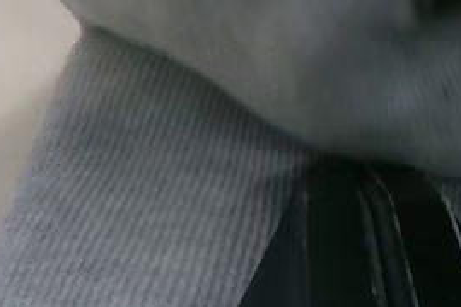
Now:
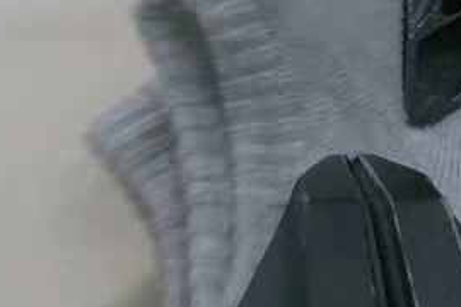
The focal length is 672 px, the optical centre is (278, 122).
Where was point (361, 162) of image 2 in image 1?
on the gripper
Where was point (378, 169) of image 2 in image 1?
on the gripper
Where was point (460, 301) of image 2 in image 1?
on the gripper
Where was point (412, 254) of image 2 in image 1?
on the gripper
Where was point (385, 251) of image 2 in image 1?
on the gripper
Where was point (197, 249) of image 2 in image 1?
moved
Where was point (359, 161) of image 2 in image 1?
on the gripper
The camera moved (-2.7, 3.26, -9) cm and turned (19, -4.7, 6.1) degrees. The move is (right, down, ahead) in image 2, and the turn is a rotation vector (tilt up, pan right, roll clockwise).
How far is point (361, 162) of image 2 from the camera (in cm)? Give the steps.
Match in image 1: it moves with the camera, so can't triangulate
Depth ≈ 8.5 cm
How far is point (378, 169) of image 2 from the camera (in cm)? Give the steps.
Match in image 1: it moves with the camera, so can't triangulate
Depth ≈ 8.4 cm
